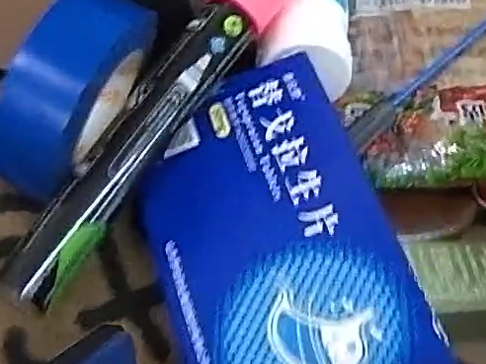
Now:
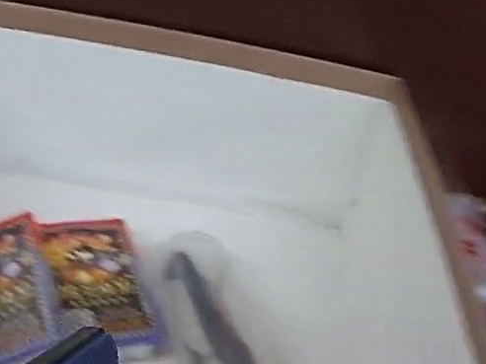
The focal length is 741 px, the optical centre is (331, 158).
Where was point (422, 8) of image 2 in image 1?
out of view
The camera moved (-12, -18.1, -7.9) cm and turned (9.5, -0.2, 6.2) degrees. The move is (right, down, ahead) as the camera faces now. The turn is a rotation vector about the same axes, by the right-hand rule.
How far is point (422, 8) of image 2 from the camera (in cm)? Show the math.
Match in image 1: out of view, so can't triangulate
Estimated depth ≈ 42.6 cm
